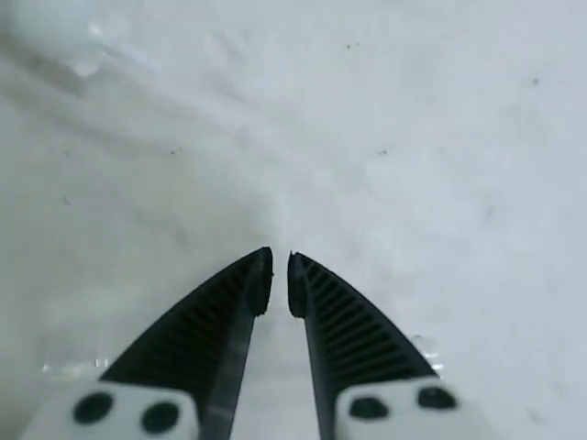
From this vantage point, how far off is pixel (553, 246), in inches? Approx. 7.0 inches
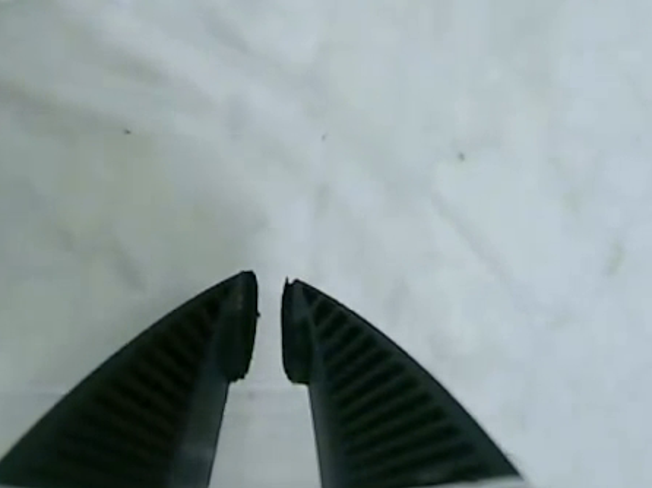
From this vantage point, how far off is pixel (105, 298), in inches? Approx. 6.1 inches
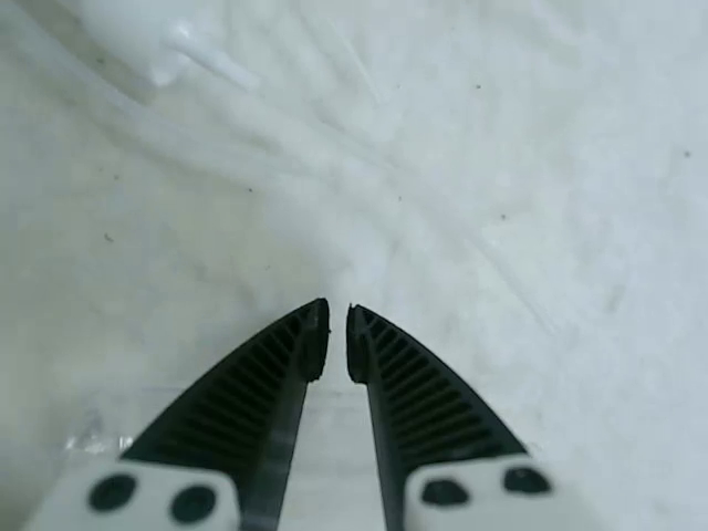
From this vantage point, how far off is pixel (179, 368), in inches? Approx. 5.9 inches
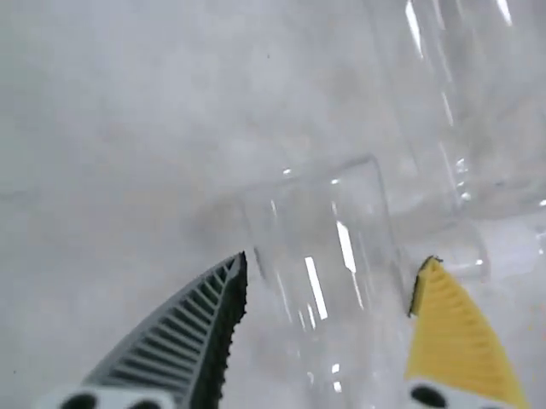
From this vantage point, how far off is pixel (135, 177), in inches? Approx. 5.4 inches
